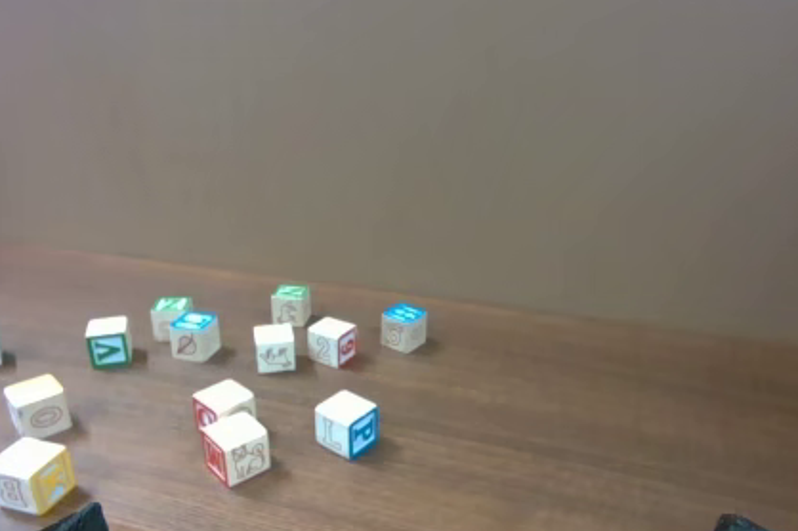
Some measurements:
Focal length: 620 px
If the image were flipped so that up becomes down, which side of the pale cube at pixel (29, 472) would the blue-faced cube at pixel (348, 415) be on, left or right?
right

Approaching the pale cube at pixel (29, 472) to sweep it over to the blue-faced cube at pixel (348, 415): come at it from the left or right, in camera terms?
left

